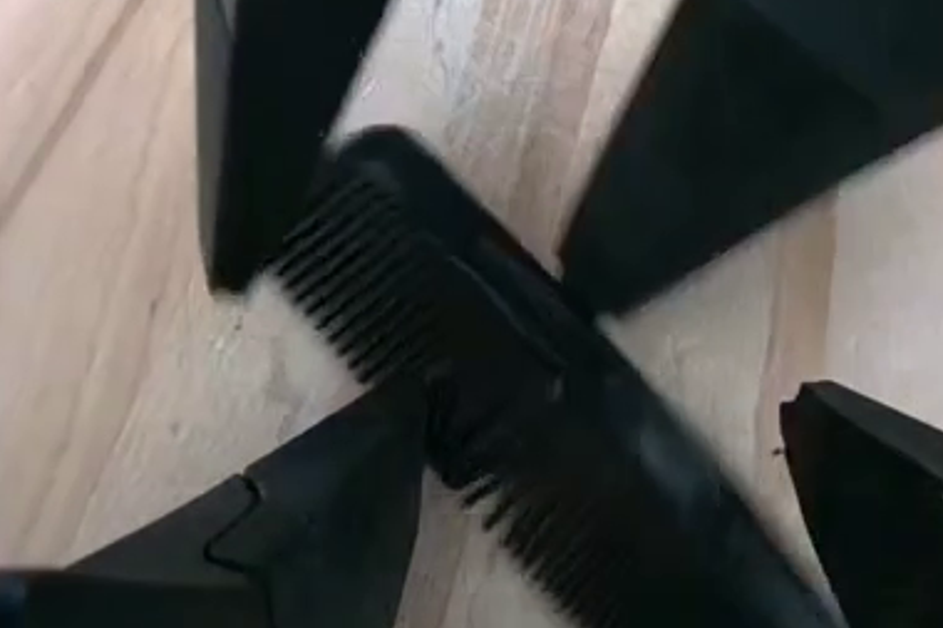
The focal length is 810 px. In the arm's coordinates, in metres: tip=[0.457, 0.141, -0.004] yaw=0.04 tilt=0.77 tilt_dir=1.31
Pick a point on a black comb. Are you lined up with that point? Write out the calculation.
Black comb: at (562, 448)
Where the gripper would land if it went straight down: (600, 406)
Error right in the picture ≈ -0.008 m
Error up in the picture ≈ -0.007 m
Picture right, in the arm's axes = (cos(yaw), sin(yaw)) = (cos(0.04), sin(0.04)) = (0.999, 0.040)
Picture up, in the arm's axes = (-sin(yaw), cos(yaw)) = (-0.040, 0.999)
Move = error right × picture right + error up × picture up = -0.008 × (0.999, 0.040) + (-0.007) × (-0.040, 0.999) = (-0.008, -0.007) m
Goal = tip + move = (0.457, 0.141) + (-0.008, -0.007) = (0.449, 0.134) m
Distance to move = √((-0.008)² + (-0.007)²) = 0.011 m
Lined up (within 0.02 m)? 0.011 < 0.02, so yes
